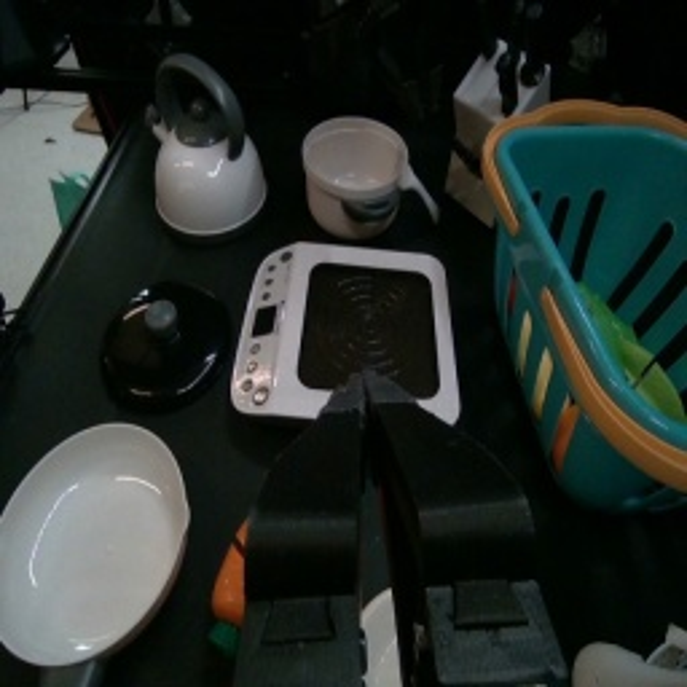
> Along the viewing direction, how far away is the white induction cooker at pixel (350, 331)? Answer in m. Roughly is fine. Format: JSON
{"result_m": 0.36}
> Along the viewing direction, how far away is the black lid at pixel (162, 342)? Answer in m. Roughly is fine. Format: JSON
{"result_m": 0.35}
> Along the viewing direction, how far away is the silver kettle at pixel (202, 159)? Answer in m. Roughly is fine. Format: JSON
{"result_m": 0.42}
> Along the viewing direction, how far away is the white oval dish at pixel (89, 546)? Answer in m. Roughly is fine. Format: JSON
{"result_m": 0.28}
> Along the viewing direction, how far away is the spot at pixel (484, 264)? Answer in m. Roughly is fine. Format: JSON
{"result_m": 0.46}
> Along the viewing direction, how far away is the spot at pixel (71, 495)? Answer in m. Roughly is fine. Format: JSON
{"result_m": 0.29}
